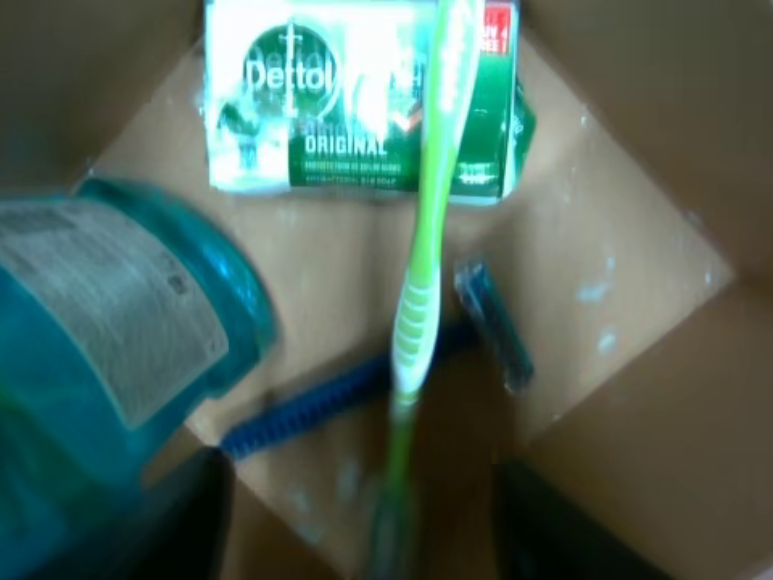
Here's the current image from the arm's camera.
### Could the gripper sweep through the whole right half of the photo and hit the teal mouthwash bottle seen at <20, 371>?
no

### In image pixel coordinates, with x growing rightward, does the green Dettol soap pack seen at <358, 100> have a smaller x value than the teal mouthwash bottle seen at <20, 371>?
no

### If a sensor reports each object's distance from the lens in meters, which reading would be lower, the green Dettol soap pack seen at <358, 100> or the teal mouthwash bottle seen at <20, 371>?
the teal mouthwash bottle

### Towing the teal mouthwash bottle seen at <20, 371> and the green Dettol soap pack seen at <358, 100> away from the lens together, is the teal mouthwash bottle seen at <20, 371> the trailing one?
yes

